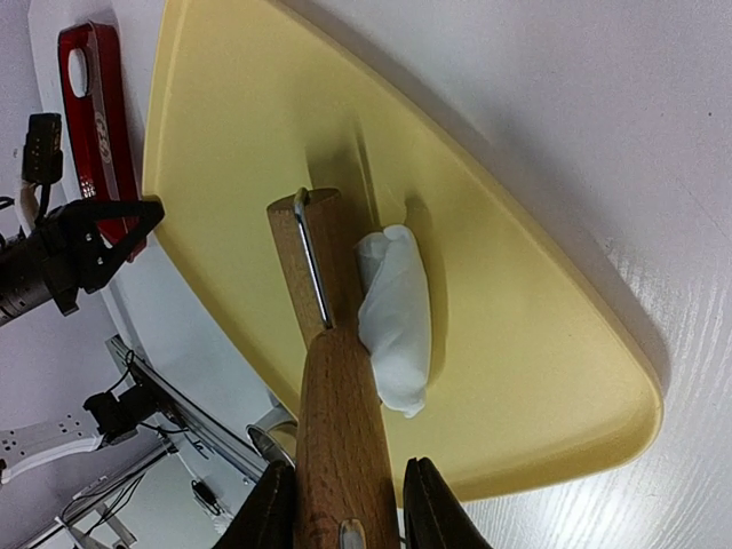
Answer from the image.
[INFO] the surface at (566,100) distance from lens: 9 centimetres
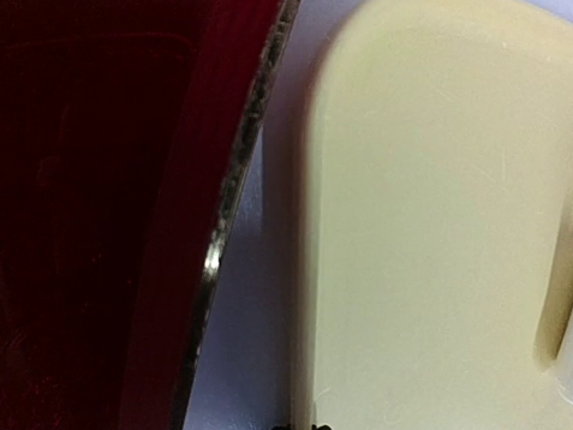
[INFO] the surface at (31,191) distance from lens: 6 centimetres
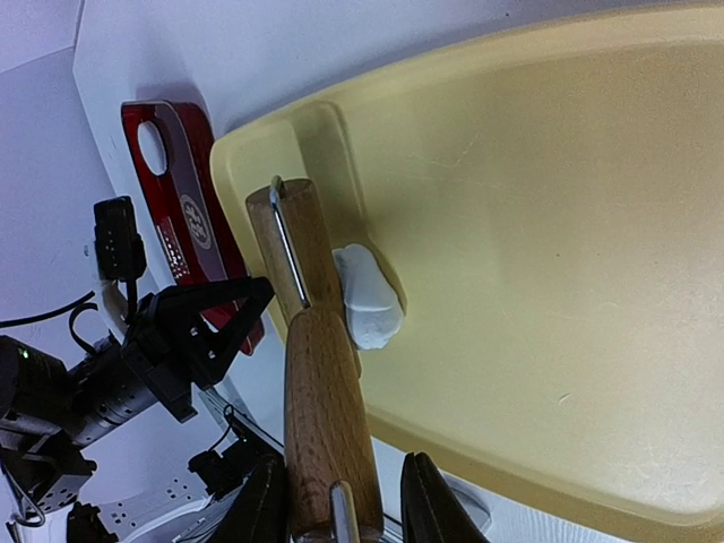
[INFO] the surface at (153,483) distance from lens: 70 centimetres
